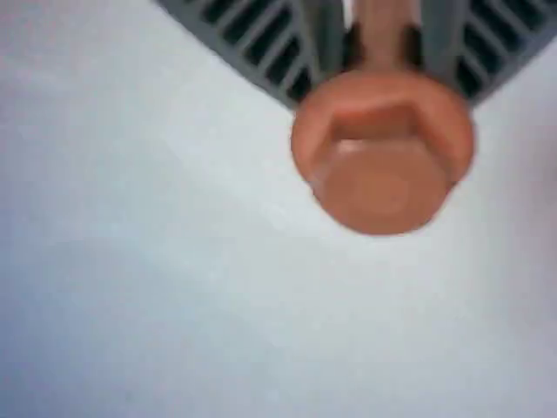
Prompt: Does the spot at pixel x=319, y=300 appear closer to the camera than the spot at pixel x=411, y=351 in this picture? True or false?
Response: True.

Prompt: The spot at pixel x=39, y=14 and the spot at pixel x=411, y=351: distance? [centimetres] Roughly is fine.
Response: Approx. 23 cm.

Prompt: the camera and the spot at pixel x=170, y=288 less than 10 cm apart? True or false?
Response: False.

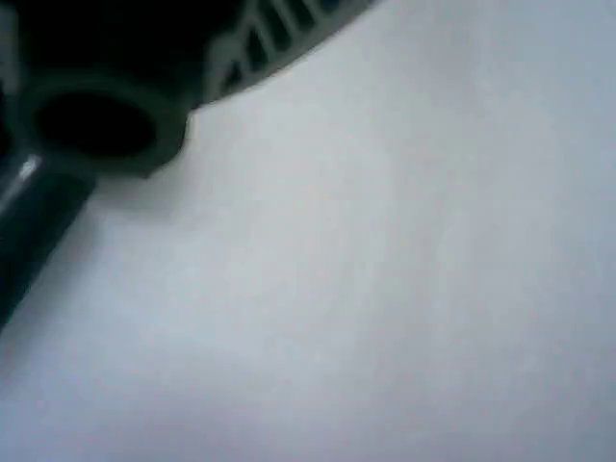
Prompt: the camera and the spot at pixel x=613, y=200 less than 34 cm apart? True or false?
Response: True.

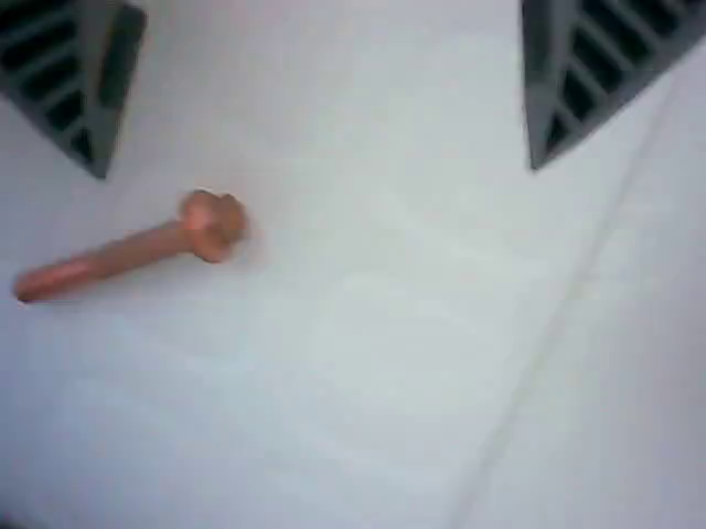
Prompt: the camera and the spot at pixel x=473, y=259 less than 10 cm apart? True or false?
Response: False.

